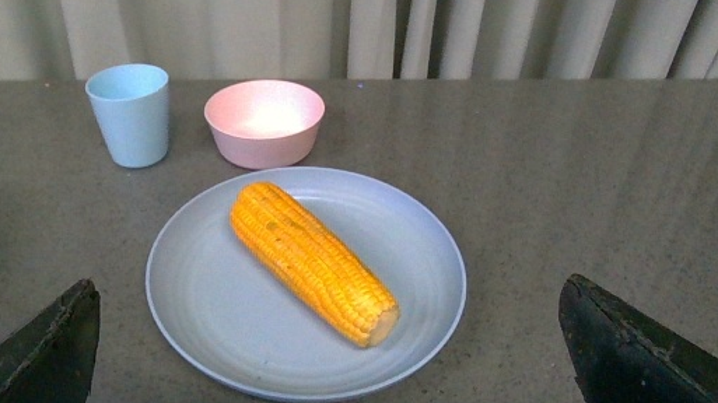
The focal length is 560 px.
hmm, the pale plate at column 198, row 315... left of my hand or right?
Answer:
From what I can see, left.
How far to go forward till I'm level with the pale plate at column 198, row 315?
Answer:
0.204 m ahead.
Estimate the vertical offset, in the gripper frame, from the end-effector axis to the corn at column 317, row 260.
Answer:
Shift 0.168 m down.
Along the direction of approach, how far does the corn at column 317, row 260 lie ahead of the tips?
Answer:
About 0.212 m, forward only.
